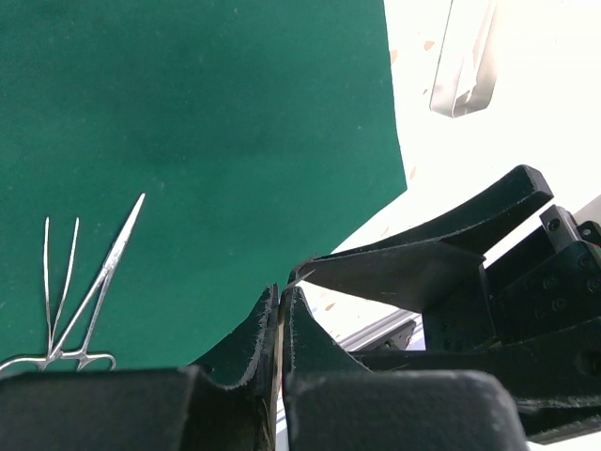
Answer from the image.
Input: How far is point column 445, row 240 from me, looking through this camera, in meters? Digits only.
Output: 0.167
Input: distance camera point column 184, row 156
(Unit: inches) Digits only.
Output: 9.5
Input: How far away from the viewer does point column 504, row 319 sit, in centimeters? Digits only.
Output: 15.4
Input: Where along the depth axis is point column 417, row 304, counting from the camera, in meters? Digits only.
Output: 0.203
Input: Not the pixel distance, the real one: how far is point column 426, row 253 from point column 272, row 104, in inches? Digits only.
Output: 6.4
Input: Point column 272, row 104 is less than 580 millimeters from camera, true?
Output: yep
